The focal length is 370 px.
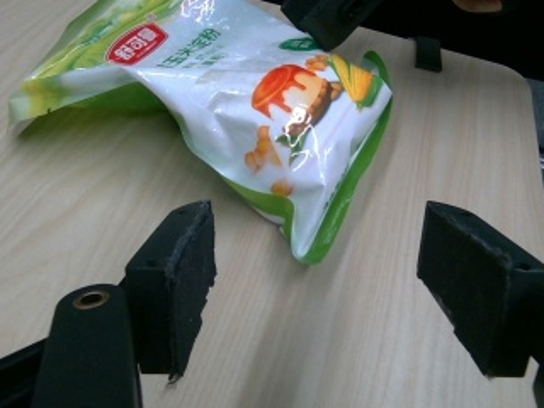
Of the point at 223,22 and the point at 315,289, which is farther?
the point at 223,22

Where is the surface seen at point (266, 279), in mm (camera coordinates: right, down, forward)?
(-3, 36, 174)

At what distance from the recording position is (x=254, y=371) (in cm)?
15.1

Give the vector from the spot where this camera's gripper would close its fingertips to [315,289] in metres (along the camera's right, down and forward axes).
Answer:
(0.007, 0.033, 0.060)

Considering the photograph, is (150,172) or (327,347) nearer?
(327,347)

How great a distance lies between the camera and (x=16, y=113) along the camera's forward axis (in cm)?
19.9

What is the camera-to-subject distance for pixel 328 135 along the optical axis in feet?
0.57

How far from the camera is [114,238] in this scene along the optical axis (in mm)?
182

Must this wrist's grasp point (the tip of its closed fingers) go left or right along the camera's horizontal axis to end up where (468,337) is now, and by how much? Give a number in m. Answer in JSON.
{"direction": "right", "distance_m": 0.030}

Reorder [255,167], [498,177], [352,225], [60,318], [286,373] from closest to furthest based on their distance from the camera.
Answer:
[60,318] → [286,373] → [255,167] → [352,225] → [498,177]

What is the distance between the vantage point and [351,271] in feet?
0.59

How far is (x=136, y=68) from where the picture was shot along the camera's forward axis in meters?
0.18

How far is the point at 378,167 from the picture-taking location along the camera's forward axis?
0.720 feet

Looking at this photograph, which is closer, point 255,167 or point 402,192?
point 255,167

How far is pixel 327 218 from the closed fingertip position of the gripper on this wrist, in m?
0.06

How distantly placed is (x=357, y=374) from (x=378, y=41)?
257mm

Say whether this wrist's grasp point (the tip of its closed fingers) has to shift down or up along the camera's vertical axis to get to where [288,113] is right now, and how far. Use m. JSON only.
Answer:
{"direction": "up", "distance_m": 0.050}

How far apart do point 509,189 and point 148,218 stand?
0.21 metres

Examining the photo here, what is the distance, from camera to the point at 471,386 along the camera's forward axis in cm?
15.2

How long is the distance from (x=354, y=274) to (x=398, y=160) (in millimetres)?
85

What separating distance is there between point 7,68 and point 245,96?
18.1cm

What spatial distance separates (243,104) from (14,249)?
12.7 cm

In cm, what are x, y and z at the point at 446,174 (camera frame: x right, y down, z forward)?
(10.6, -1.8, 22.0)

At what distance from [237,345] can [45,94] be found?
163 millimetres

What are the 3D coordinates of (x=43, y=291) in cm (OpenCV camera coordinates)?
(-10.0, 3.9, 16.5)

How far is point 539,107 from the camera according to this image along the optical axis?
124.6cm

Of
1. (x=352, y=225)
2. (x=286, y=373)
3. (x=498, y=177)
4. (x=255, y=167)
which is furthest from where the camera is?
(x=498, y=177)
